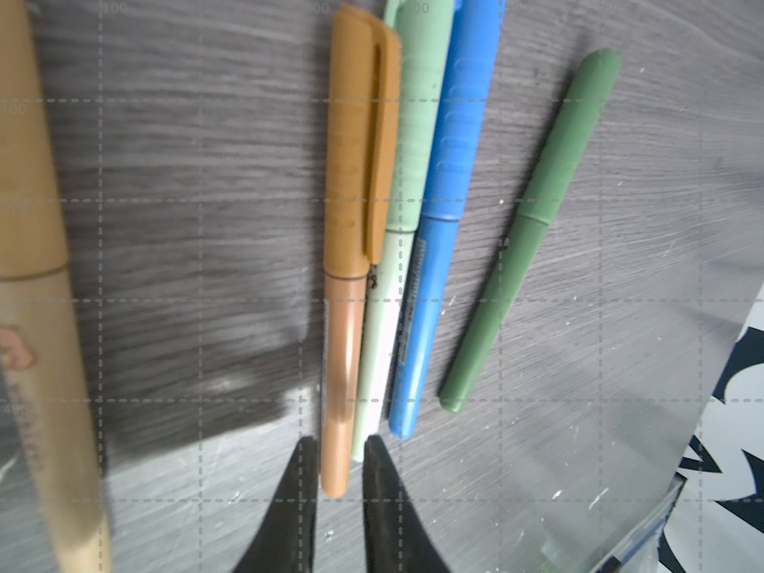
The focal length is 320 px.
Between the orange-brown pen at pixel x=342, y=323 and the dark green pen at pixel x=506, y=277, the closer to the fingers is the orange-brown pen.
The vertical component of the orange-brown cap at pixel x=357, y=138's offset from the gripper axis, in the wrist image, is 8.1 centimeters up.
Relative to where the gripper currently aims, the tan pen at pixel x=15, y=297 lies 5.5 centimeters left and 5.9 centimeters up.
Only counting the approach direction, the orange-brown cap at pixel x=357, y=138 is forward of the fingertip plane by 1.9 centimeters.
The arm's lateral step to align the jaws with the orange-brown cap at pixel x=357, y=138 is 0.6 centimeters right.
